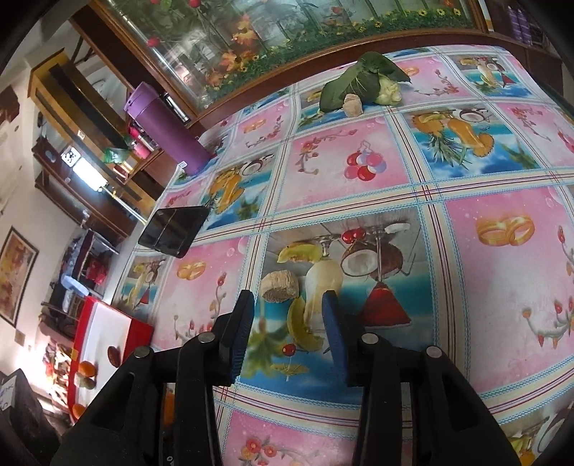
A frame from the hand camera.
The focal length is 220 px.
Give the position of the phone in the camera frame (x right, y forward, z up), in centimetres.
(-15.4, 28.1, 1.1)
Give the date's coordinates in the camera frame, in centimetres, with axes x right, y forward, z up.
(-22.6, 19.5, -15.3)
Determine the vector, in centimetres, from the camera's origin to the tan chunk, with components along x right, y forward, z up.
(-0.3, 13.8, -2.9)
